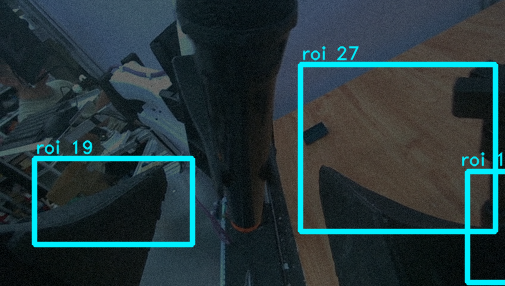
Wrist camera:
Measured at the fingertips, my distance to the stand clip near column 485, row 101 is 16.7 centimetres.
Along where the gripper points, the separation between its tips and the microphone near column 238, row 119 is 1.3 centimetres.
